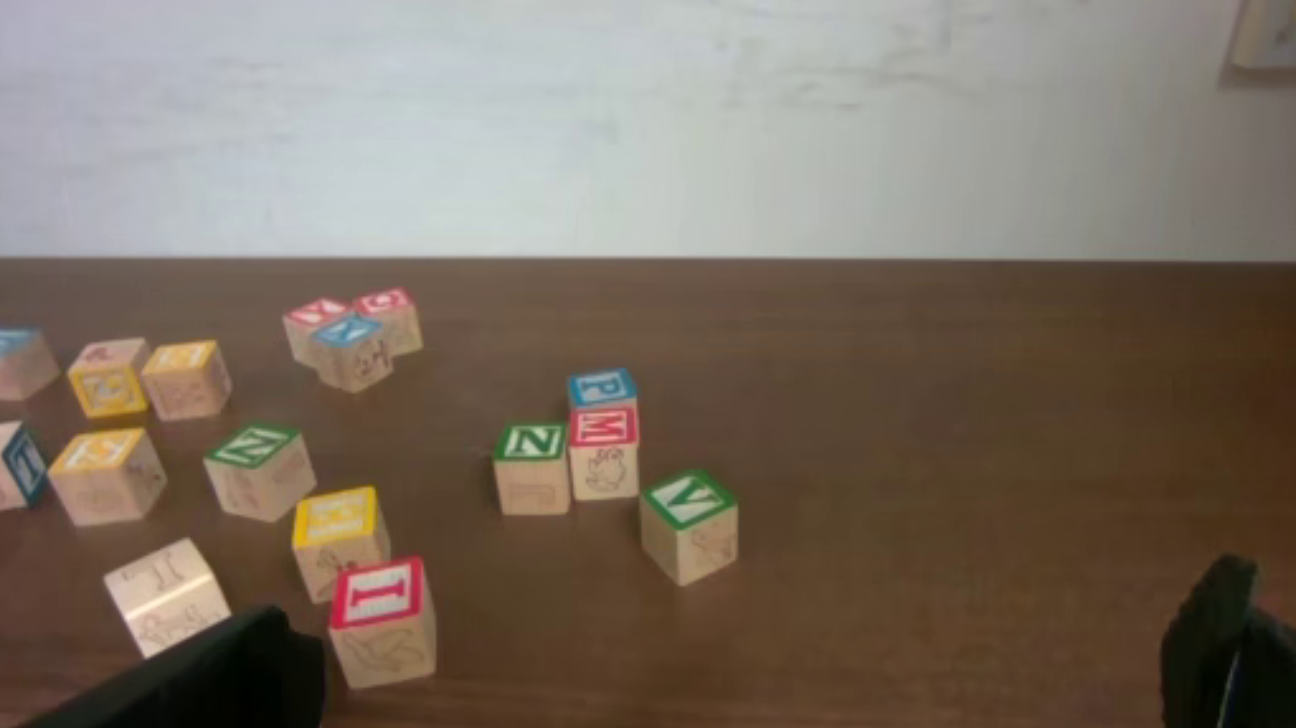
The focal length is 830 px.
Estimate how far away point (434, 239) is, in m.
0.635
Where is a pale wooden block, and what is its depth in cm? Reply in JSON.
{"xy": [168, 599], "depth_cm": 29.4}
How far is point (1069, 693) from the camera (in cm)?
29.0
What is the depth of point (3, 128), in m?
0.598
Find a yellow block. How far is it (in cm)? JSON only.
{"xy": [333, 513], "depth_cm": 33.1}
